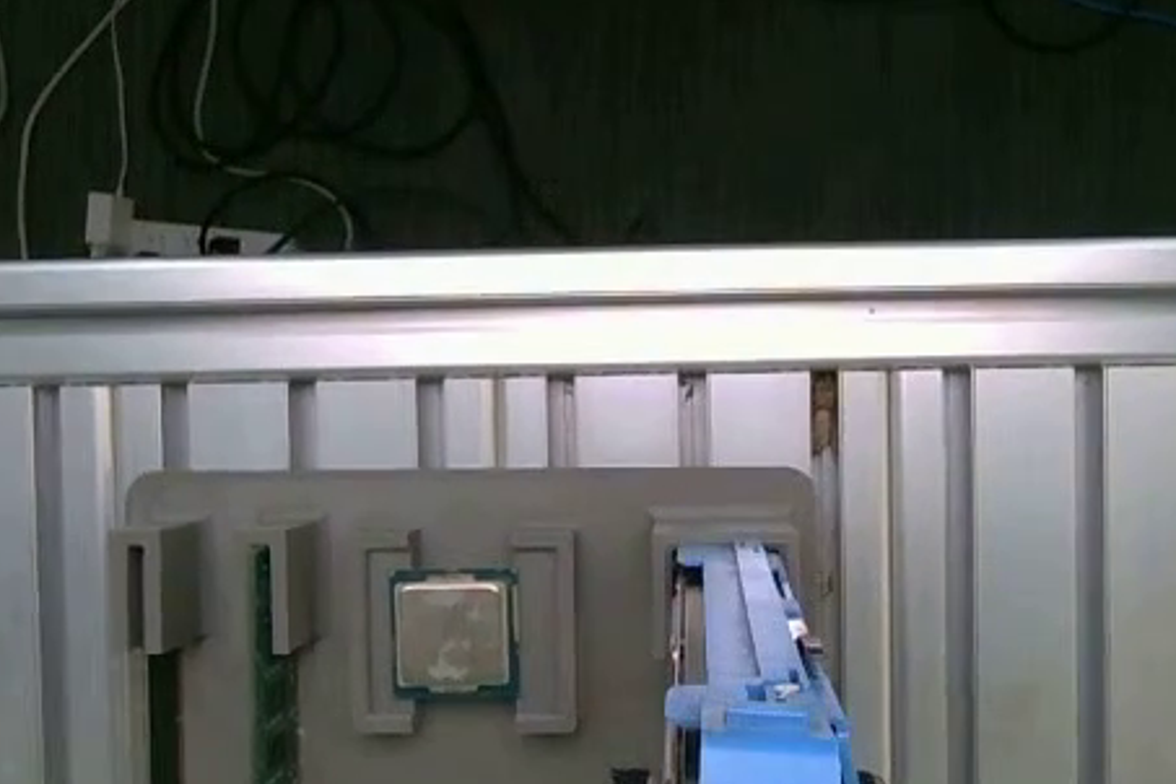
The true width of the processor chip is 35 millimeters.
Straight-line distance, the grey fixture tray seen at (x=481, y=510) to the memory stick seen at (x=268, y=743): 88 millimeters.
